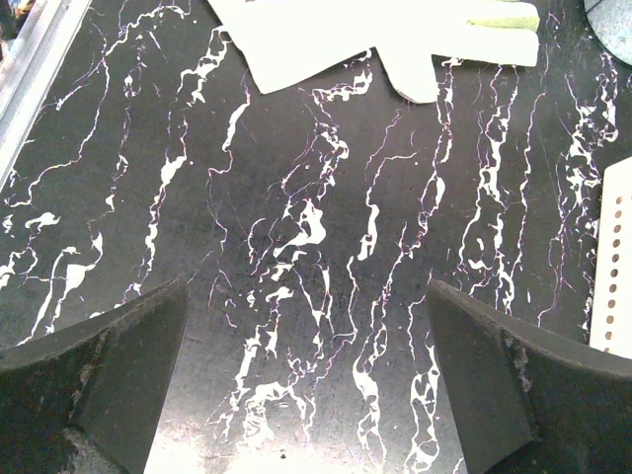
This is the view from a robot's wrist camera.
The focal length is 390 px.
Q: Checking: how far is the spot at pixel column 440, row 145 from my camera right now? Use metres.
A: Roughly 0.374 meters from the viewpoint.
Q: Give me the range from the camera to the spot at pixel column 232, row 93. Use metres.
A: Somewhere near 0.339 meters.
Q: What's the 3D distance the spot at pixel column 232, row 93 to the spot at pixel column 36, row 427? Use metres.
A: 0.317 meters
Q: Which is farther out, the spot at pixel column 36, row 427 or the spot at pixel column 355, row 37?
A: the spot at pixel column 355, row 37
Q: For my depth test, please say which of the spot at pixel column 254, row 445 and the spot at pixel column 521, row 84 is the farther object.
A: I think the spot at pixel column 521, row 84.
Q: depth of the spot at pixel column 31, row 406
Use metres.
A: Its depth is about 0.067 meters.
